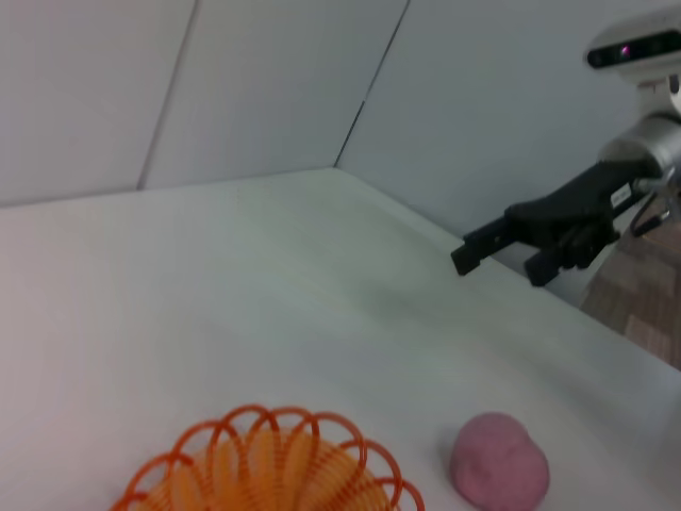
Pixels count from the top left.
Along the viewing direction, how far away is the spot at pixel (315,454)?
Looks like 34.3 centimeters.
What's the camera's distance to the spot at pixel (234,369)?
I'd say 42.4 centimeters.
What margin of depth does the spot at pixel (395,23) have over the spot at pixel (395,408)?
The gap is 36.7 centimeters.
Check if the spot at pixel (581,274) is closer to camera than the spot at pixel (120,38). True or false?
false
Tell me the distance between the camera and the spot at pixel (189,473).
Looks like 29.5 centimeters.
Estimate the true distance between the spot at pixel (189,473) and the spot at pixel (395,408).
I get 19.8 centimeters.
